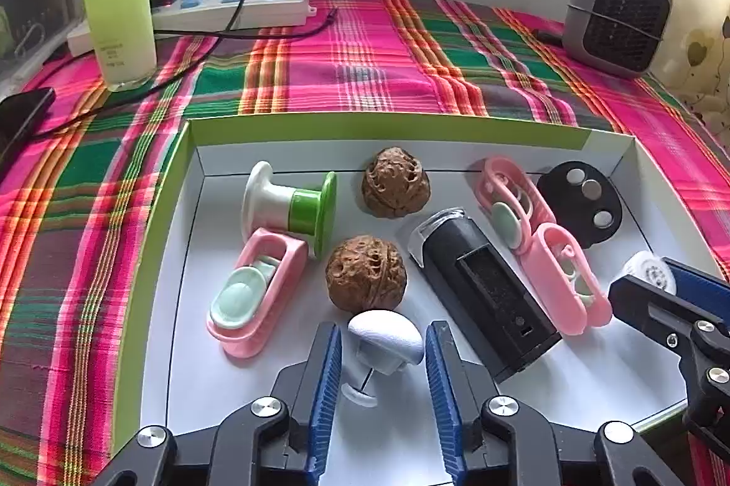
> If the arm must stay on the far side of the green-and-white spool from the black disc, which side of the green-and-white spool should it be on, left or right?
left
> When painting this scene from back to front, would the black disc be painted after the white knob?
no
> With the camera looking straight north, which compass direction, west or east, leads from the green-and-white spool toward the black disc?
east
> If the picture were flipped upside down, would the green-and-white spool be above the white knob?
no
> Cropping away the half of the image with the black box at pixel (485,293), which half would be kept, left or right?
left
